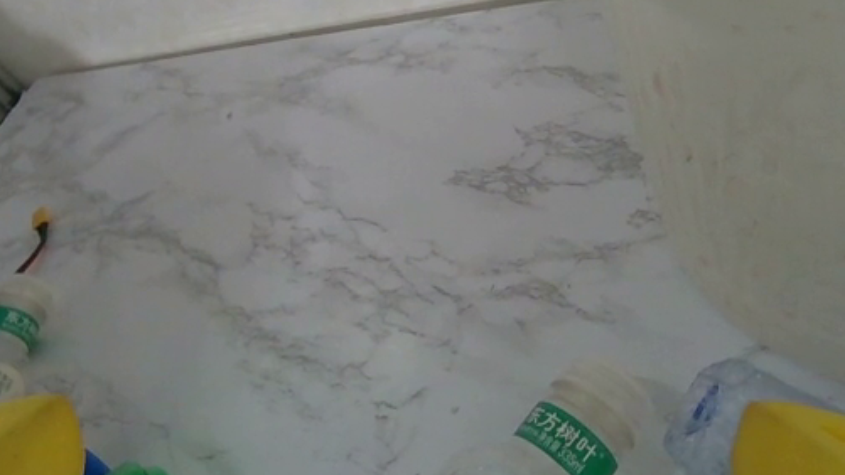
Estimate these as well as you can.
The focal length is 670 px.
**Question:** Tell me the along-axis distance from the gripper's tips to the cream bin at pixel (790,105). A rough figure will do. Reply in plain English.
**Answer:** The cream bin at pixel (790,105): 3 in.

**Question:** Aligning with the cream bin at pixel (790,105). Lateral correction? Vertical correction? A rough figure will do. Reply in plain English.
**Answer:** It needs 4 in right and 1 in up.

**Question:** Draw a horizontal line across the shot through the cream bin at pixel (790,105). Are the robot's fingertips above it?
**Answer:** No.

